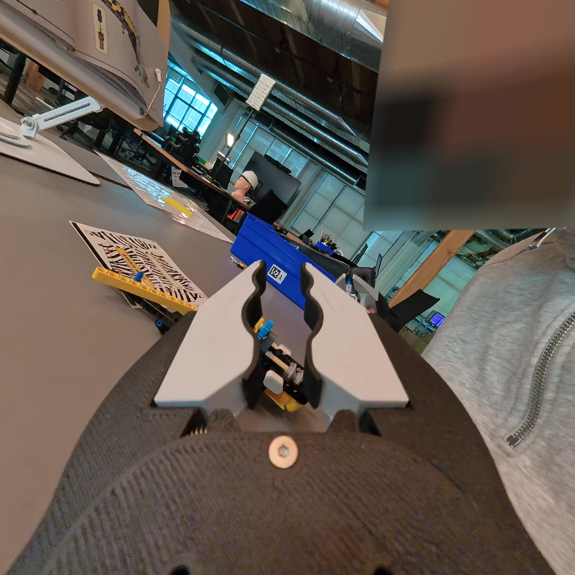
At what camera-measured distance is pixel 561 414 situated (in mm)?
188

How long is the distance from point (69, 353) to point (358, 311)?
0.169 metres

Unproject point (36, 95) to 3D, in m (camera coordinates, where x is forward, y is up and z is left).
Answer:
(4.098, 3.269, 4.266)

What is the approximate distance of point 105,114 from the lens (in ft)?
10.650

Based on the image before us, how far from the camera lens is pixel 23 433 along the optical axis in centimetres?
10.4

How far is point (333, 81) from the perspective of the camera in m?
4.100

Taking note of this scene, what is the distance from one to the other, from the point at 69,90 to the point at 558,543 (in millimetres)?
4636

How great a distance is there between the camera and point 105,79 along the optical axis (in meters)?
0.310

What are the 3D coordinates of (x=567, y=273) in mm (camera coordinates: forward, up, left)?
(240, 14, -278)

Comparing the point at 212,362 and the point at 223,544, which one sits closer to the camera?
the point at 223,544

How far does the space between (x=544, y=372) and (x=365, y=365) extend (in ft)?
0.821

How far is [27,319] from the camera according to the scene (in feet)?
0.477

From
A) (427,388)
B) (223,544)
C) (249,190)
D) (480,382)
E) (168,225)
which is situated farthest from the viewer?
(249,190)

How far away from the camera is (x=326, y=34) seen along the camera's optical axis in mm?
2512

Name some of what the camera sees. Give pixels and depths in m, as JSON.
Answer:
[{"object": "blue bin", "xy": [264, 246], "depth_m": 0.562}, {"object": "lego model", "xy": [281, 370], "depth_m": 0.202}, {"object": "desk", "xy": [56, 326], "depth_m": 0.153}]

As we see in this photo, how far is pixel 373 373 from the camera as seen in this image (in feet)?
0.234

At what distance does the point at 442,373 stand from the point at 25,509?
344 mm

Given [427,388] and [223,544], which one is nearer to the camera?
[223,544]
